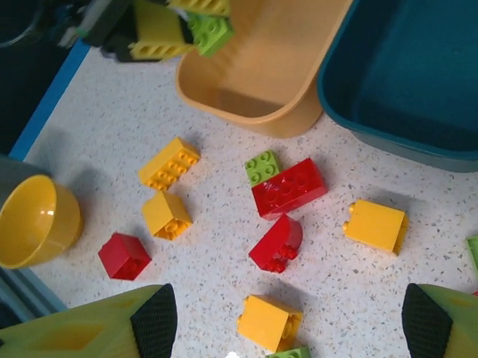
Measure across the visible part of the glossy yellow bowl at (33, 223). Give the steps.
True span: about 10.7 cm
Edges: (40, 174), (40, 263)
Span in pixels = 263 - 174 = 89 px
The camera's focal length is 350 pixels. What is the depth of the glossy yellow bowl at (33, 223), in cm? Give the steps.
Depth = focal length * true span / span in pixels = 350 * 10.7 / 89 = 42.1 cm
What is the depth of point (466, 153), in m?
0.220
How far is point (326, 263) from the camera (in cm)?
30.1
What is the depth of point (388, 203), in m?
0.297
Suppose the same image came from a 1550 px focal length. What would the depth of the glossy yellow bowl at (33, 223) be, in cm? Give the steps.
Depth = focal length * true span / span in pixels = 1550 * 10.7 / 89 = 186.3 cm
